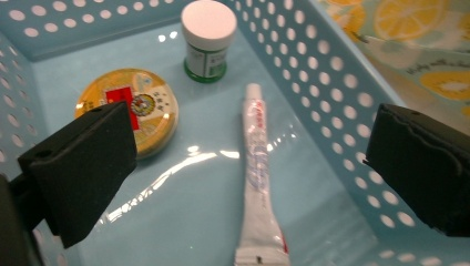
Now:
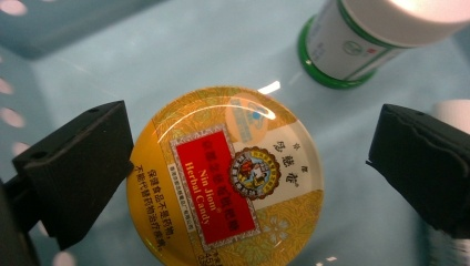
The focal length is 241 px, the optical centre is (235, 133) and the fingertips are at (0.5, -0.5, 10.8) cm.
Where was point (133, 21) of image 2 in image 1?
[97, 48]
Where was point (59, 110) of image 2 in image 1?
[43, 86]
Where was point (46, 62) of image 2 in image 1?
[40, 64]
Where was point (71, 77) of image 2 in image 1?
[55, 72]
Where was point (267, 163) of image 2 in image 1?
[149, 101]
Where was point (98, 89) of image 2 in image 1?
[70, 77]
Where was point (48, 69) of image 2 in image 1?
[41, 67]
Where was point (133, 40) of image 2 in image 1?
[95, 56]
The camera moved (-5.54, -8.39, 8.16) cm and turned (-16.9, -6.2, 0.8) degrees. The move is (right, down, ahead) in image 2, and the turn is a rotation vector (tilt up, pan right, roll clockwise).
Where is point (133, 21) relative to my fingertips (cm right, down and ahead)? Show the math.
Match in image 1: (97, 48)
Lens distortion: small
With the camera's turn undone = (97, 48) rotated by (16.9, 6.2, -0.8) degrees = (109, -34)
Shift in y = -34 - 21 = -55 px
Pixels from centre = -34 - 133 = -167 px
Depth = (focal length * move down - pixels from centre * move ahead) / shift = (241 * (-8.39) - (-167) * 8.16) / (-55) = (-2021.99 - (-1362.72)) / (-55) = -659.27 / (-55) = 12.0 cm
Right of the camera = (x - centre x) * depth / focal length = (133 - 235) * 12.0 / 241 = -5.1 cm
Down from the camera = (y - centre y) * depth / focal length = (21 - 133) * 12.0 / 241 = -5.6 cm
Offset = (right, down, depth) - fingertips = (-5.1, -5.6, 12.0) - (0.5, -0.5, 10.8) = (-5.6, -5.1, 1.2) cm
Would the fingertips close on that exact spot? no
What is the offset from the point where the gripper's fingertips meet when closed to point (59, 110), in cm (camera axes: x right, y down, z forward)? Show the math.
Match in image 1: (43, 86)
Lens distortion: small
With the camera's turn undone = (43, 86) rotated by (16.9, 6.2, -0.8) degrees = (65, 15)
Shift in y = 15 - 110 = -95 px
Pixels from centre = 15 - 133 = -118 px
Depth = (focal length * move down - pixels from centre * move ahead) / shift = (241 * (-8.39) - (-118) * 8.16) / (-95) = (-2021.99 - (-962.88)) / (-95) = -1059.11 / (-95) = 11.1 cm
Right of the camera = (x - centre x) * depth / focal length = (59 - 235) * 11.1 / 241 = -8.1 cm
Down from the camera = (y - centre y) * depth / focal length = (110 - 133) * 11.1 / 241 = -1.1 cm
Offset = (right, down, depth) - fingertips = (-8.1, -1.1, 11.1) - (0.5, -0.5, 10.8) = (-8.6, -0.6, 0.3) cm
Would the fingertips close on that exact spot? no
